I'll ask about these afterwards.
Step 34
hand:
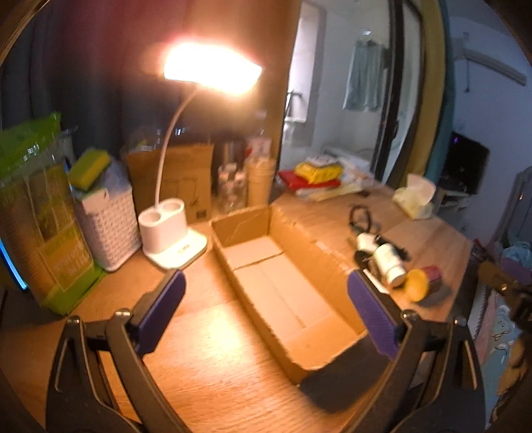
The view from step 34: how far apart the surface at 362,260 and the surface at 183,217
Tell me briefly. ~32.8 cm
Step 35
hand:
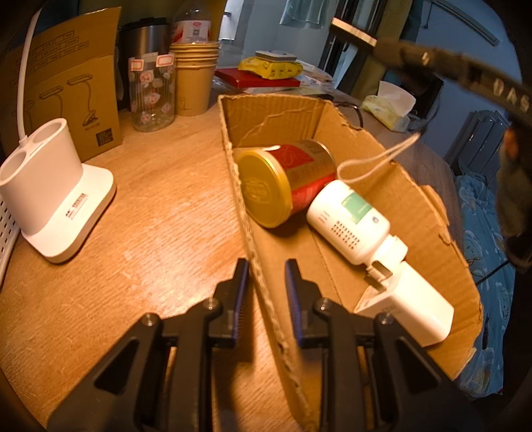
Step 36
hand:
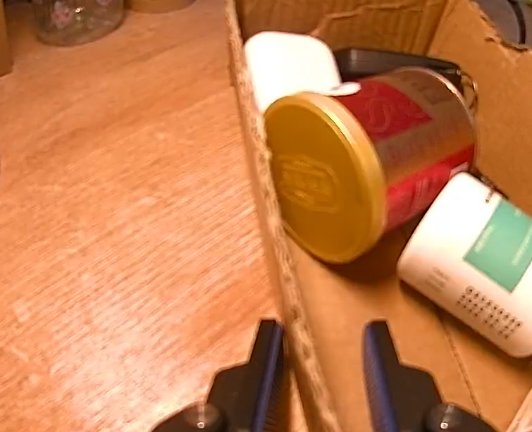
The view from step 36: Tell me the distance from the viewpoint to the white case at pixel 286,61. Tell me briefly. It's roughly 17.3 cm from the lens.
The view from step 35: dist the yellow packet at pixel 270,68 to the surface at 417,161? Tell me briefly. Roughly 37.2 cm in a straight line.
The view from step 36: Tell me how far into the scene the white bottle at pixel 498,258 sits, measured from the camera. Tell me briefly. It's 11.3 cm away.
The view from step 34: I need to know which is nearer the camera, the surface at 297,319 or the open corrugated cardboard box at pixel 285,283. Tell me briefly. The nearer one is the surface at 297,319.
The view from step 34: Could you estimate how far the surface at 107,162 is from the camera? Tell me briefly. About 22.5 cm.
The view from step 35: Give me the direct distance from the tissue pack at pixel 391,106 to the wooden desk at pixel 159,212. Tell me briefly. They're about 57.4 cm apart.
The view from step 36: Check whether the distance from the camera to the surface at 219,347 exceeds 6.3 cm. Yes
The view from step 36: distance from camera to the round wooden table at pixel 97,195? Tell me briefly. About 16.5 cm from the camera.
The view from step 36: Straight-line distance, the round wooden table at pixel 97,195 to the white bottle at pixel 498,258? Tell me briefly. approx 14.7 cm
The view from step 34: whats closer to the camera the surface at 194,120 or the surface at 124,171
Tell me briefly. The surface at 124,171 is closer to the camera.
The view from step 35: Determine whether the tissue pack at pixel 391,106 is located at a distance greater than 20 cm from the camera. Yes
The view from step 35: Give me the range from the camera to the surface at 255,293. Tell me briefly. Looks like 12.4 cm.
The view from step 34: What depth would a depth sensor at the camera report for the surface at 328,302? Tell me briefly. Looks like 26.9 cm.
